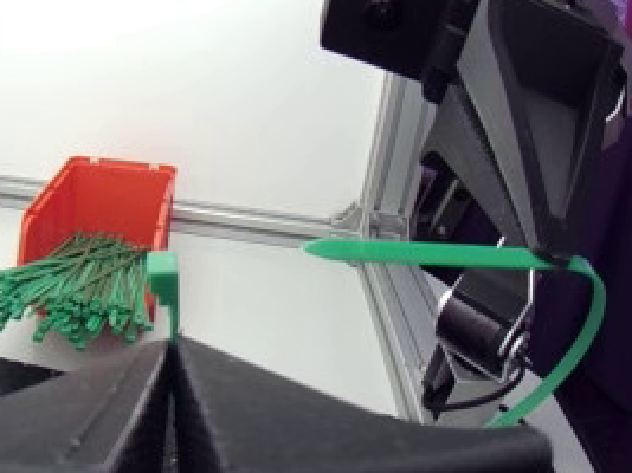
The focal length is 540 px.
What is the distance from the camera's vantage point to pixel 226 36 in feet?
2.316

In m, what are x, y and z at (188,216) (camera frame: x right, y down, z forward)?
(-0.191, -0.030, 0.787)

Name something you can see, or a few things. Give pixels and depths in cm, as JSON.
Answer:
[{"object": "red box", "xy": [105, 197], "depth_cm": 66.1}]

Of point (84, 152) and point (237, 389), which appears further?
point (84, 152)

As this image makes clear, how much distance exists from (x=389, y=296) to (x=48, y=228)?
1.364 feet

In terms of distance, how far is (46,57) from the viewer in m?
0.680

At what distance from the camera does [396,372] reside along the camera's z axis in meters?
0.558

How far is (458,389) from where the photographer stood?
443 mm

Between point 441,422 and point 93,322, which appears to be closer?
point 93,322

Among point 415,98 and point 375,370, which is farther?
point 415,98

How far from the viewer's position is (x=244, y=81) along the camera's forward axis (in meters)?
0.737

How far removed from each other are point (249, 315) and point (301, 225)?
21.8 cm

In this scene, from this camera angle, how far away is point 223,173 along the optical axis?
79.3 cm

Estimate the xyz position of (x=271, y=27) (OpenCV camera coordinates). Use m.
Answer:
(-0.053, -0.291, 0.709)

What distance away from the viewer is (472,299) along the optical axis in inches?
16.66

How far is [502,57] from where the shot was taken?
151 mm

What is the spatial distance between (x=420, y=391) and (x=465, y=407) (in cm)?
7.1

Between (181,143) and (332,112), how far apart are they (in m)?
0.229
